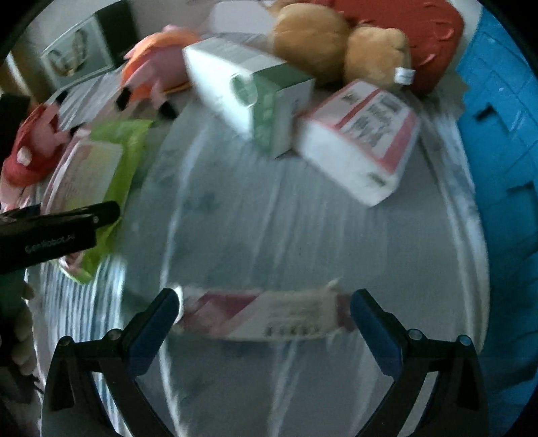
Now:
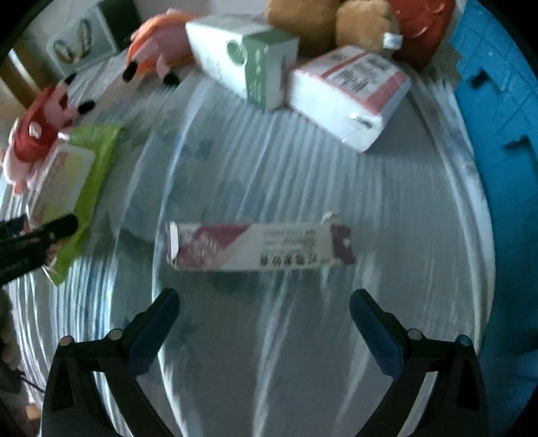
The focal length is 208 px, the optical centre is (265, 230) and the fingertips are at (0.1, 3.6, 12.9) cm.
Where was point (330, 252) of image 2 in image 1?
[333, 321]
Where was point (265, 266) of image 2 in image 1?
[272, 336]
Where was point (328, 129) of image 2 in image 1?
[337, 180]
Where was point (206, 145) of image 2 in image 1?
[209, 197]
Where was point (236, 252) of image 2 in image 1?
[243, 322]
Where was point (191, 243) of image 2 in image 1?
[197, 310]
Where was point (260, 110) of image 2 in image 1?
[266, 156]
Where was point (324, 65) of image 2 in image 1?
[337, 111]
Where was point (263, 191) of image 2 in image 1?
[269, 254]
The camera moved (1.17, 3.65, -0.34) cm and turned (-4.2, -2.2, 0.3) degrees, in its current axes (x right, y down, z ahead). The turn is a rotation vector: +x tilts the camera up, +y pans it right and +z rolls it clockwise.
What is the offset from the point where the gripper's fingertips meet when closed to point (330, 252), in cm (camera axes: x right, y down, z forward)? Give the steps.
Match in image 1: (333, 321)
Lens distortion: too large to triangulate
Estimated depth ≈ 12.5 cm
Right of the camera = (x − centre x) × depth / focal length = (330 − 265) × 12.5 / 208 = 3.9 cm
Down from the camera = (y − centre y) × depth / focal length = (252 − 230) × 12.5 / 208 = 1.3 cm
From the fingertips = (right, down, depth) − fingertips = (3.9, 1.3, 12.5) − (0.1, 3.6, 12.9) = (3.8, -2.3, -0.4) cm
Would the fingertips close on that exact spot? no
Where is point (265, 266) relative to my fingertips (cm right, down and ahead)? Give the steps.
Match in image 1: (272, 336)
Lens distortion: too large to triangulate
Estimated depth ≈ 12.1 cm
Right of the camera = (x − centre x) × depth / focal length = (265 − 265) × 12.1 / 208 = 0.0 cm
Down from the camera = (y − centre y) × depth / focal length = (266 − 230) × 12.1 / 208 = 2.1 cm
From the fingertips = (right, down, depth) − fingertips = (0.0, 2.1, 12.1) − (0.1, 3.6, 12.9) = (-0.1, -1.5, -0.8) cm
Would the fingertips close on that exact spot? maybe
